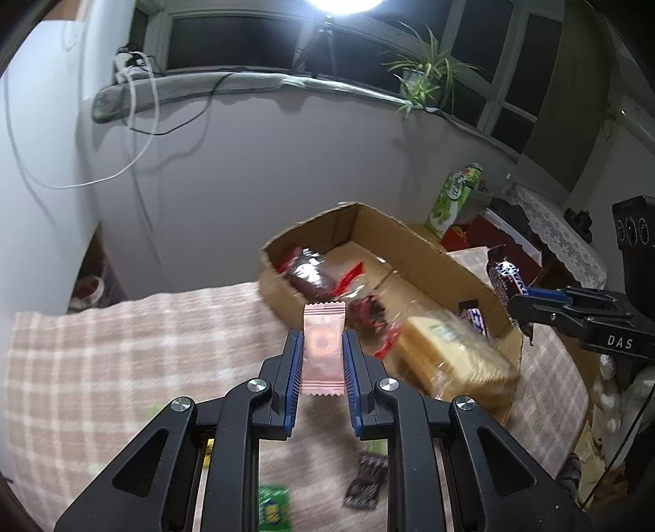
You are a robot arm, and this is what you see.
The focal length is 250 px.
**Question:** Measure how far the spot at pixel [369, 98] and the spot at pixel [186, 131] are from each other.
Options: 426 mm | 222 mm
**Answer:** 426 mm

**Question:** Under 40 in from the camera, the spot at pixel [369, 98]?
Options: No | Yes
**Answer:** Yes

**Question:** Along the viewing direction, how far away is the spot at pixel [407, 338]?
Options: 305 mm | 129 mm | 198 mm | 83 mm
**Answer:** 198 mm

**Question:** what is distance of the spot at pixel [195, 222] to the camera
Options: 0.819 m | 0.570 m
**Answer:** 0.570 m

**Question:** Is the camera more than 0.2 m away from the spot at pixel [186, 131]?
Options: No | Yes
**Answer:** Yes

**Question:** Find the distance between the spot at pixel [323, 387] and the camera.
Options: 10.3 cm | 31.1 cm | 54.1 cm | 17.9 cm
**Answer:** 10.3 cm

